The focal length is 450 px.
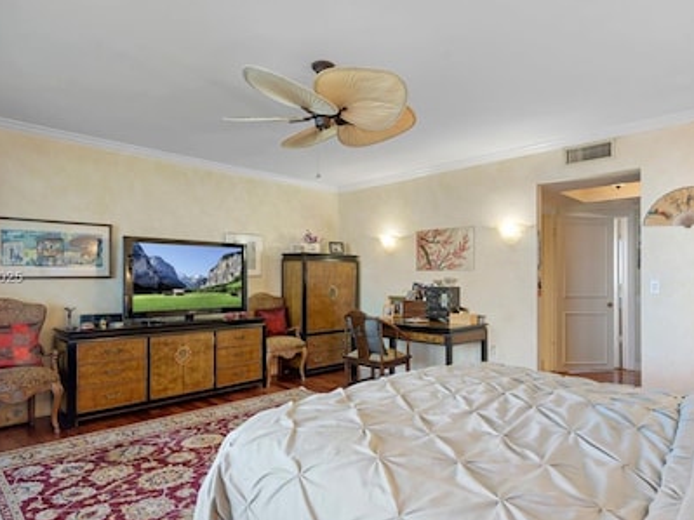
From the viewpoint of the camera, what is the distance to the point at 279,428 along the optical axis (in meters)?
1.69

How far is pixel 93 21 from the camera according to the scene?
8.10ft

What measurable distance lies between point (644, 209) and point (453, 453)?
3.52 metres

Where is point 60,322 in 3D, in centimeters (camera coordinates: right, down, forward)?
(-269, 60, 424)

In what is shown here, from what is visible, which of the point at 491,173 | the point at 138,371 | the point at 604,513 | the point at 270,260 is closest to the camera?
the point at 604,513

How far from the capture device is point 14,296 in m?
4.01

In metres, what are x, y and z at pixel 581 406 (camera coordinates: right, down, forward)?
(1.01, 0.63, 1.88)

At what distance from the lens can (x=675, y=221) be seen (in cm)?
372

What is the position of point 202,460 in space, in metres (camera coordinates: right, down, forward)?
(-0.98, 1.37, 3.01)

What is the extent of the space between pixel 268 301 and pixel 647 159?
14.1ft

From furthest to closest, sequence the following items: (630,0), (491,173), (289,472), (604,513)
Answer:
(491,173), (630,0), (289,472), (604,513)

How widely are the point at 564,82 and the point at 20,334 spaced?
4.73m

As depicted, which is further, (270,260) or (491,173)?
(270,260)

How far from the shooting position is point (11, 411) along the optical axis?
3.85 metres

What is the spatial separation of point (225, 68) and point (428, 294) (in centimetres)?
340

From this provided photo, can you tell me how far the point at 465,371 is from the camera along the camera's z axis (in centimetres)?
253

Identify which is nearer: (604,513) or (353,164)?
(604,513)

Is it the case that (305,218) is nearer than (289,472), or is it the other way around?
(289,472)

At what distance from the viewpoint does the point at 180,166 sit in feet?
16.7

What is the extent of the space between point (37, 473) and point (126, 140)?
305 centimetres

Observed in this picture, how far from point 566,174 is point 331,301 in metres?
3.18

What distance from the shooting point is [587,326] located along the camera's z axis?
237 inches

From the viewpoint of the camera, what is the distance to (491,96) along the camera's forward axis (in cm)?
337
